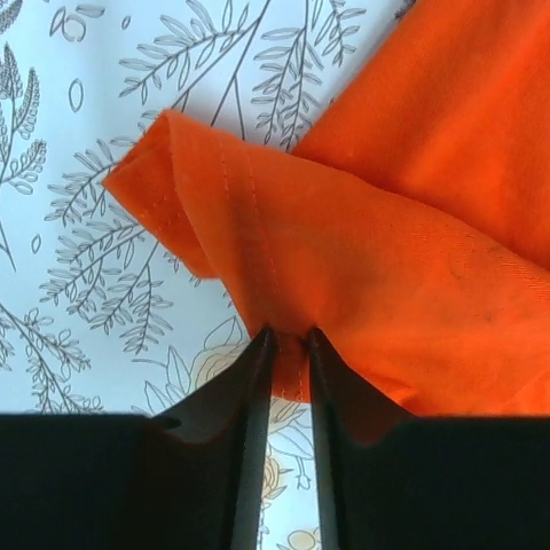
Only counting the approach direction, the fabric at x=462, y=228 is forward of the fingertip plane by one centimetre.
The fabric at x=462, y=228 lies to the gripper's right.
